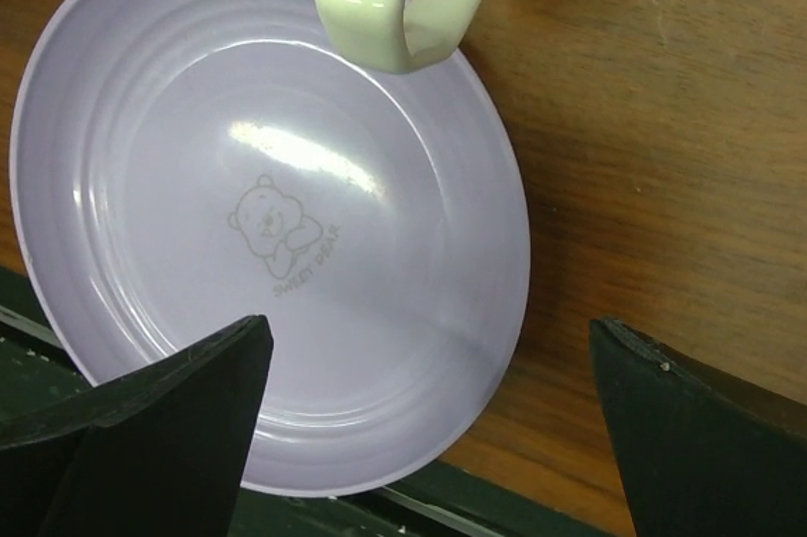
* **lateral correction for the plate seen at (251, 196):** Left.
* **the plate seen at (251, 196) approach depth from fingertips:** 0.071 meters.
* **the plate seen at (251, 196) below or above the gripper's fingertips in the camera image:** Above.
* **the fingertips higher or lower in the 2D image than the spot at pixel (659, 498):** Higher.
